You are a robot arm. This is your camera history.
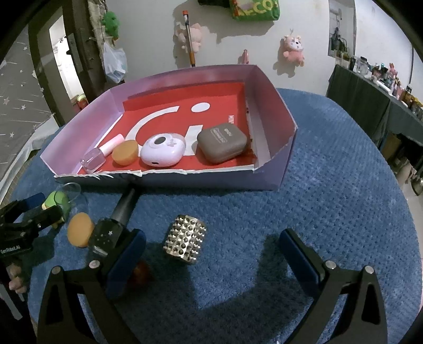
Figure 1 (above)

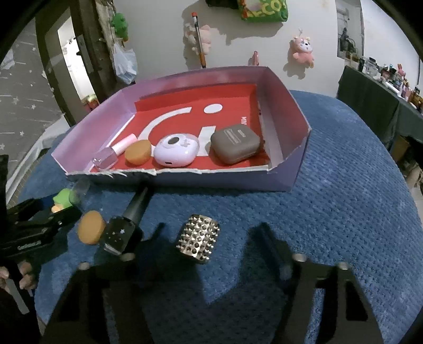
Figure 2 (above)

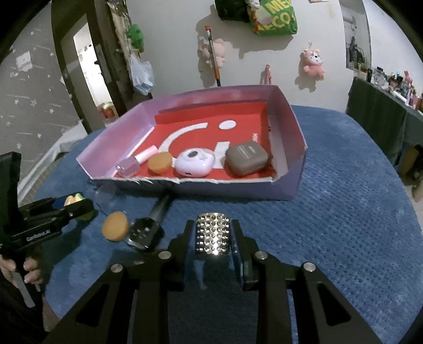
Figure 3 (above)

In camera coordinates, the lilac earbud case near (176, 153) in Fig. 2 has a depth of 164 mm.
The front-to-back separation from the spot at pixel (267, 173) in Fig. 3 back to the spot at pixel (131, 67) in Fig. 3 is 532 mm.
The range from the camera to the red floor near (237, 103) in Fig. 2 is 254 mm.
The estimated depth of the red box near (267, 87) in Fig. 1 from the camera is 161 mm.
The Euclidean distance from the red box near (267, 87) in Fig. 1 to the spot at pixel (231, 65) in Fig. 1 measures 119 mm.
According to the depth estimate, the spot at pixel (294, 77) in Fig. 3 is 942 mm from the camera.
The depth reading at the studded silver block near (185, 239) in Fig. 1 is 102 mm.
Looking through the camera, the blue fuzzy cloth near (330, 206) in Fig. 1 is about 124 mm away.
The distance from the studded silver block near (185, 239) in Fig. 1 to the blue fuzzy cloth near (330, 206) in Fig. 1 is 134 mm.
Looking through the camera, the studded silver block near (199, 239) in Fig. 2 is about 103 mm away.
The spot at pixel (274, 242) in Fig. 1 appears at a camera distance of 114 mm.
